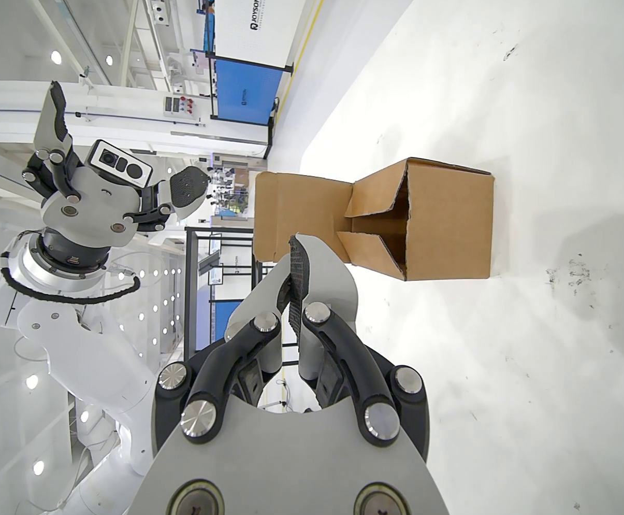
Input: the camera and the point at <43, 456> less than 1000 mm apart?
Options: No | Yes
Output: No
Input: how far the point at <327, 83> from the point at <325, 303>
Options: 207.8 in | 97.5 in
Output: 97.5 in
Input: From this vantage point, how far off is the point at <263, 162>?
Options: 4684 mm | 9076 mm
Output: 4684 mm
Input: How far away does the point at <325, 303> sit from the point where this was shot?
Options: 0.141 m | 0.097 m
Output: 0.097 m
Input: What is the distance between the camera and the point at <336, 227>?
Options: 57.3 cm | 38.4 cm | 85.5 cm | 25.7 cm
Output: 25.7 cm
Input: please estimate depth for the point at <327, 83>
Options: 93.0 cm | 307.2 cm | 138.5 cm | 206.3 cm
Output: 206.3 cm
